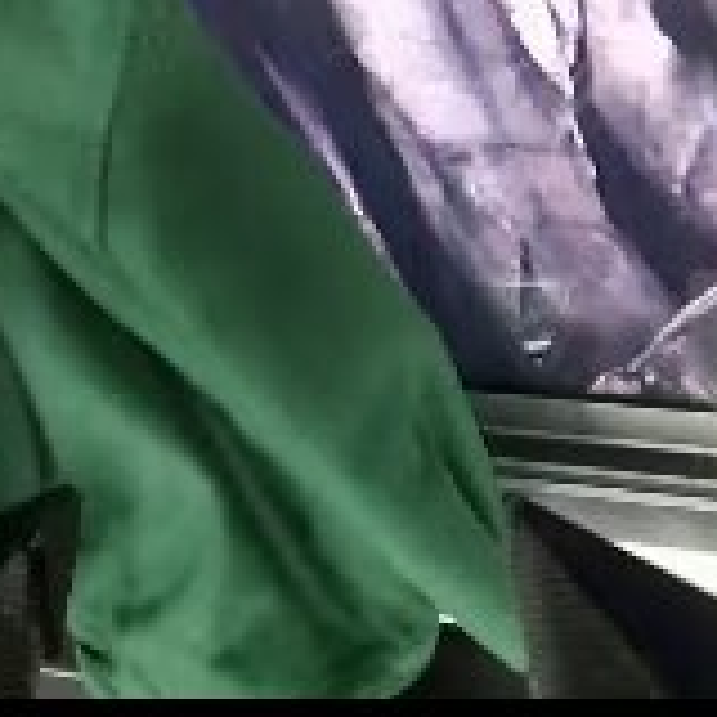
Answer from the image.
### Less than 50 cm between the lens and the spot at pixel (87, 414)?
Yep

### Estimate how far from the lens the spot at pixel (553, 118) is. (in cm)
21.3 cm

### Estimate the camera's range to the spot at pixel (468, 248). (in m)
0.236 m

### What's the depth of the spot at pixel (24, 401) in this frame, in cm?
21.7 cm

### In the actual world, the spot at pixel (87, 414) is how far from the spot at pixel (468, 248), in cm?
9.3 cm

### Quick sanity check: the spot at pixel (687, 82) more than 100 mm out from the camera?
Yep

